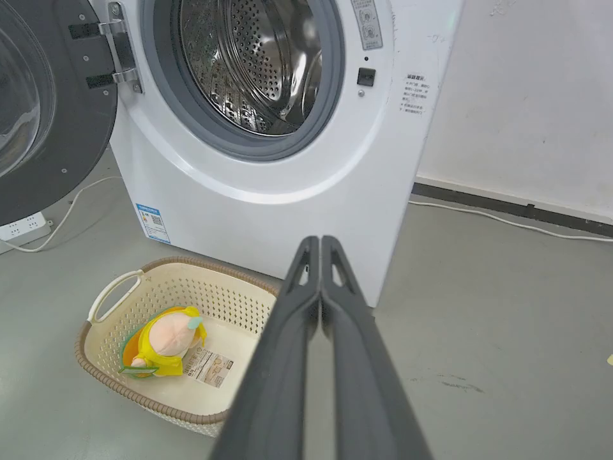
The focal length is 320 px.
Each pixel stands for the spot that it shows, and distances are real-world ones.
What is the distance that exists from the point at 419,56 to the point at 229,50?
0.503 metres

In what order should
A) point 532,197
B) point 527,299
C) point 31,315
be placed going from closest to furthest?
point 31,315
point 527,299
point 532,197

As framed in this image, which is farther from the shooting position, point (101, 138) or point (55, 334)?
point (55, 334)

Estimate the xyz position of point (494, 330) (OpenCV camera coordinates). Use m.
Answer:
(0.410, 0.219, 0.671)

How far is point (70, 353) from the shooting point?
1.979ft

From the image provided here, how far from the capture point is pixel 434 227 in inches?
37.12

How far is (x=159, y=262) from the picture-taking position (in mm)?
583

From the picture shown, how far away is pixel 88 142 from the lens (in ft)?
1.743

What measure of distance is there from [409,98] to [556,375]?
613mm

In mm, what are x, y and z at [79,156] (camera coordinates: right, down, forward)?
(-390, -126, 534)

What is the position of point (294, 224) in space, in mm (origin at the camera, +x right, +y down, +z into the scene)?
(-24, -11, 596)

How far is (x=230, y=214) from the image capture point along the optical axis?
64.3 centimetres

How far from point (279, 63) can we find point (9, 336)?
86.3 centimetres

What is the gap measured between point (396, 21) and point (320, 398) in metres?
0.562

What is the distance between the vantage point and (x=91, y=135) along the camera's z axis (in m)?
0.530

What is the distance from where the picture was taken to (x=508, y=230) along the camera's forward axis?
3.067 ft

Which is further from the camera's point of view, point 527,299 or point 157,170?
point 527,299

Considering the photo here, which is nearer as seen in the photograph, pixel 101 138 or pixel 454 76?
pixel 101 138

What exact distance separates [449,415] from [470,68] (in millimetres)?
810

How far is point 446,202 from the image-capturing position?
40.50 inches

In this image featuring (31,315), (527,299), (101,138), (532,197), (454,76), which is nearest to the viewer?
(101,138)

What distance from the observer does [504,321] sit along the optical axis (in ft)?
2.252

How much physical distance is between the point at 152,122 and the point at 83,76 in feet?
0.427
